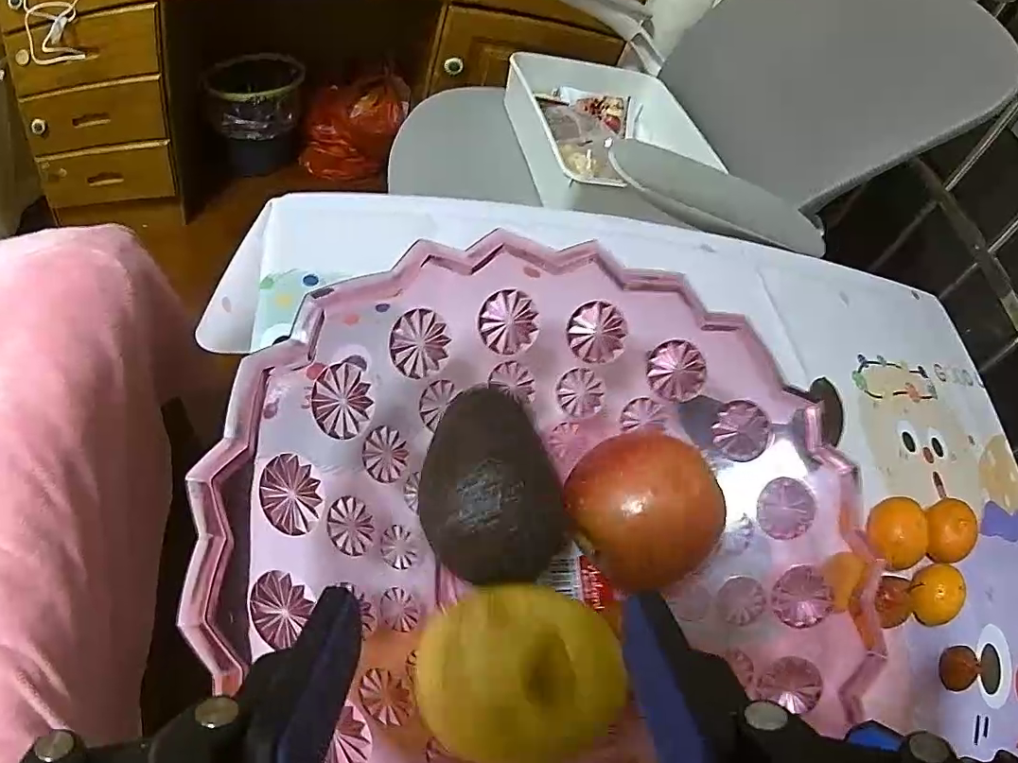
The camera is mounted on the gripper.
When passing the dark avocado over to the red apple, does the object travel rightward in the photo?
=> yes
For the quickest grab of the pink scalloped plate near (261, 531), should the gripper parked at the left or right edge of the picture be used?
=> left
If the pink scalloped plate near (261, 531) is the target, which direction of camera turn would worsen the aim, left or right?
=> right
